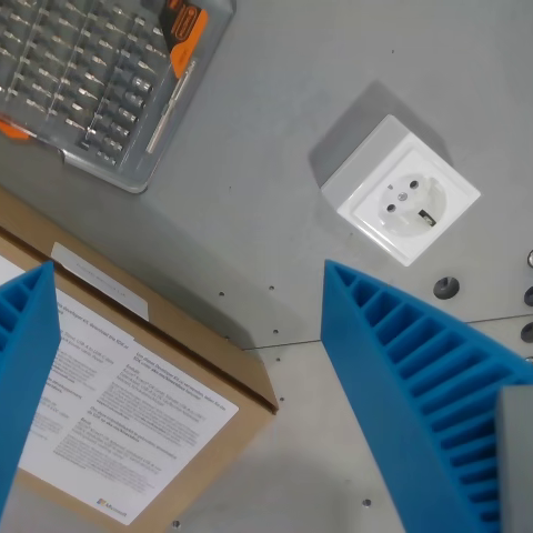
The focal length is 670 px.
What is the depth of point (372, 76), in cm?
41.6
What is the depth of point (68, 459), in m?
0.467
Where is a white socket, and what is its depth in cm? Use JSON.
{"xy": [394, 189], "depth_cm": 40.5}
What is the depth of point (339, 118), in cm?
42.7
